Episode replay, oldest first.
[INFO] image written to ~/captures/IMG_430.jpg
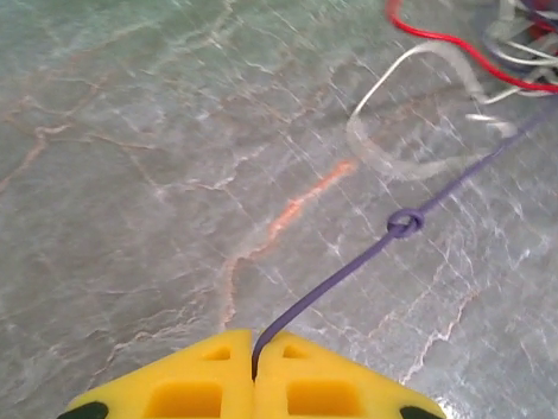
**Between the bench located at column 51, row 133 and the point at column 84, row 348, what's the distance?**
8.6 centimeters

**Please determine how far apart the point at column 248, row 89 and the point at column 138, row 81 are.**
4.9 centimeters

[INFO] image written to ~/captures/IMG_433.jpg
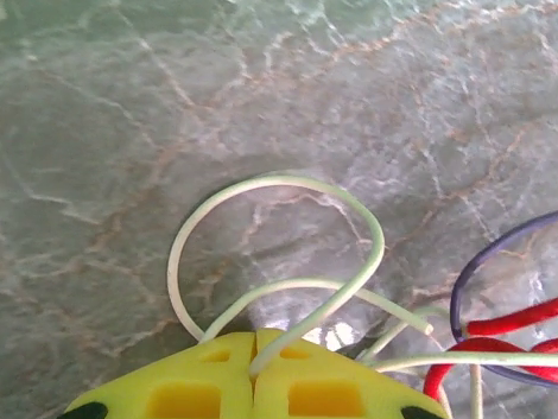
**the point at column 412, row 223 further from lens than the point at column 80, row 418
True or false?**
True

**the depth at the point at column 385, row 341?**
11.0 centimeters

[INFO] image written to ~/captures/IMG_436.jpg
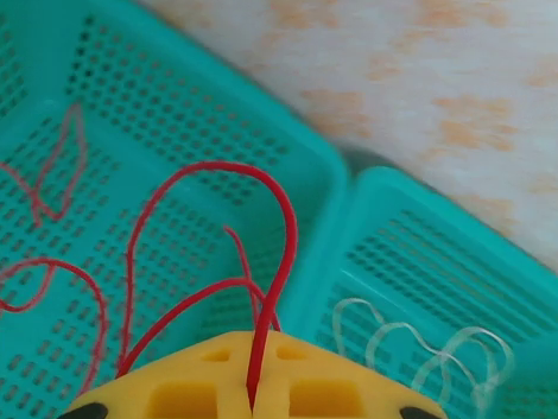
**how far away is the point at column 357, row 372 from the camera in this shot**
7.6 centimeters

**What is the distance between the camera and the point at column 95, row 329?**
31.1 centimeters

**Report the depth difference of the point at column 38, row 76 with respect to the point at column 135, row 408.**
26.4 centimeters

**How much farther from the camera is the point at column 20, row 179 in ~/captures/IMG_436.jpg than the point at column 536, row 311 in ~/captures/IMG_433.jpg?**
21.7 centimeters

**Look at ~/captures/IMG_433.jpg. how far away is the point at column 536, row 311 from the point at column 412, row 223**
3.2 centimeters

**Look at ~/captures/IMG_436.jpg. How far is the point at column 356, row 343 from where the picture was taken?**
39.5 centimeters

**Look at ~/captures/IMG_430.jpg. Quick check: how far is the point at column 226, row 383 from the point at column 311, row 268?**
13.2 centimeters

